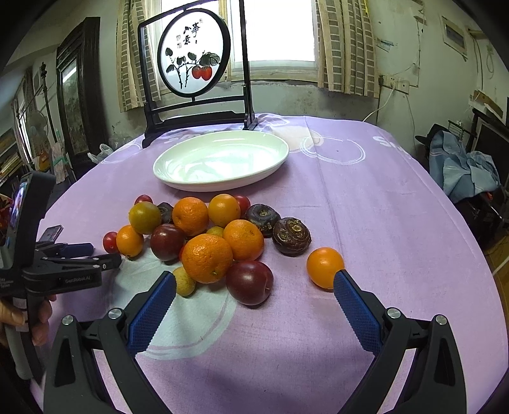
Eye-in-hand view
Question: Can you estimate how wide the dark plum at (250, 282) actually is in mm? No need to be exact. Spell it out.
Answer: thirty-nine millimetres

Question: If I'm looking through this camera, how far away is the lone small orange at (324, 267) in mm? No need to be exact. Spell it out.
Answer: one hundred fifty-seven millimetres

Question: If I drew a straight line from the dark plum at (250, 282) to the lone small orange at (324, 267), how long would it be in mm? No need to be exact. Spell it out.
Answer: sixty-five millimetres

